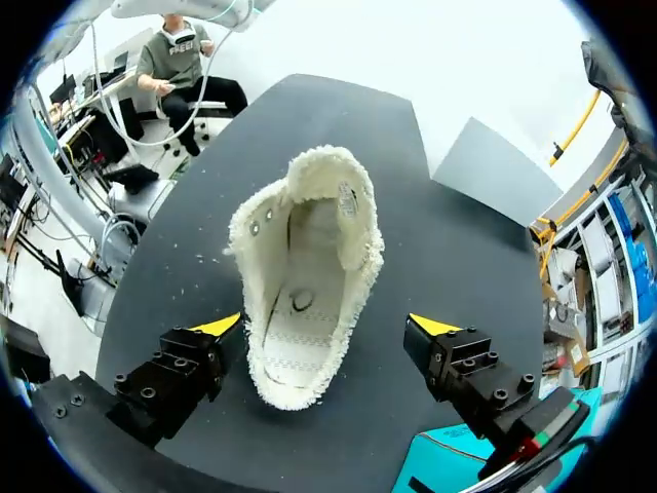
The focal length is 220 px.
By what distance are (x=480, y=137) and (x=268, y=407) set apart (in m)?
0.426

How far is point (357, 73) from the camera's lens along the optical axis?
3.627 feet

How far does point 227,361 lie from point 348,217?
12.1 centimetres

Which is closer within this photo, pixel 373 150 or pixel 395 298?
pixel 395 298

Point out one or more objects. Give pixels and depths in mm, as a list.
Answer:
- shoe (304,277): 209 mm

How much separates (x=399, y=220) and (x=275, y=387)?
24.1 centimetres

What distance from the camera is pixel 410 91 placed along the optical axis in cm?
112.9

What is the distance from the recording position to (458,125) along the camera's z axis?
0.256 metres

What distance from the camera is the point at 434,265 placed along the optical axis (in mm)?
252

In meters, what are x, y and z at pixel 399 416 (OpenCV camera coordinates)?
(0.072, 0.176, 0.159)

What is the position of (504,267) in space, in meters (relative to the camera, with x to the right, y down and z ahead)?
(0.293, 0.040, 0.273)

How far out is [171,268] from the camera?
0.196m

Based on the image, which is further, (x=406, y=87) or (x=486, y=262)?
(x=406, y=87)

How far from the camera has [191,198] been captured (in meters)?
0.244

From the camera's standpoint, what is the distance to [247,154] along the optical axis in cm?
29.7

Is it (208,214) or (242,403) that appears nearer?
(242,403)

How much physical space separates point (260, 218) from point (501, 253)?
37.5cm

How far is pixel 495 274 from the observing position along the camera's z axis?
0.262 metres
